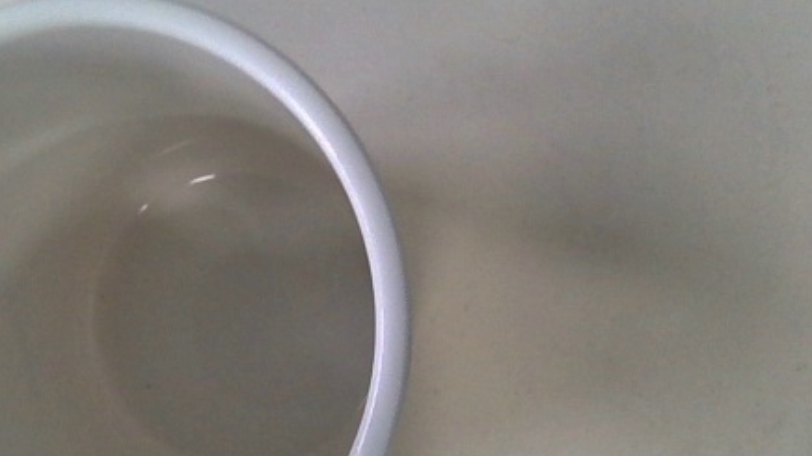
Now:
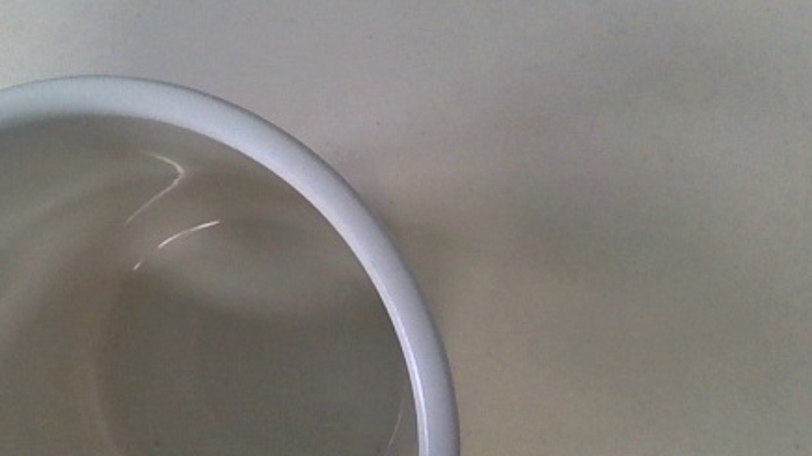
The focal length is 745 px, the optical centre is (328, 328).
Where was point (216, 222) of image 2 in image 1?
[217, 174]
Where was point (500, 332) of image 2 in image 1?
[477, 287]
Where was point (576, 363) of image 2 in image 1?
[549, 319]
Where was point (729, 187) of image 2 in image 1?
[696, 155]
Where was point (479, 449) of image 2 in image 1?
[455, 399]
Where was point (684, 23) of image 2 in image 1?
[657, 2]
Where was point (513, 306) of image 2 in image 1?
[490, 263]
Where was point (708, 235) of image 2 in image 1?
[676, 200]
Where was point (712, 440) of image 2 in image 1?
[677, 395]
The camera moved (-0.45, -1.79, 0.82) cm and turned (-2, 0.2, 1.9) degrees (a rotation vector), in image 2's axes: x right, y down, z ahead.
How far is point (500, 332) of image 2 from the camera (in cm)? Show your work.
In image 1: (477, 287)
Lens distortion: small
Without the rotation = (477, 287) rotated by (2, -0.2, -1.9) degrees = (473, 256)
Parallax in y = 256 − 332 = -76 px
Pixels from centre = 256 − 328 = -72 px
Depth = (focal length × move down − pixels from centre × move ahead) ÷ parallax = (745 × (-1.79) − (-72) × 0.82) ÷ (-76) = (-1333.55 − (-59.04)) ÷ (-76) = -1274.51 ÷ (-76) = 16.8 cm
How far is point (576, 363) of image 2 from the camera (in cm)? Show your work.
In image 1: (549, 319)
Lens distortion: small
Without the rotation = (549, 319) rotated by (2, -0.2, -1.9) degrees = (546, 286)
Parallax in y = 286 − 363 = -77 px
Pixels from centre = 286 − 328 = -42 px
Depth = (focal length × move down − pixels from centre × move ahead) ÷ parallax = (745 × (-1.79) − (-42) × 0.82) ÷ (-77) = (-1333.55 − (-34.44)) ÷ (-77) = -1299.11 ÷ (-77) = 16.9 cm
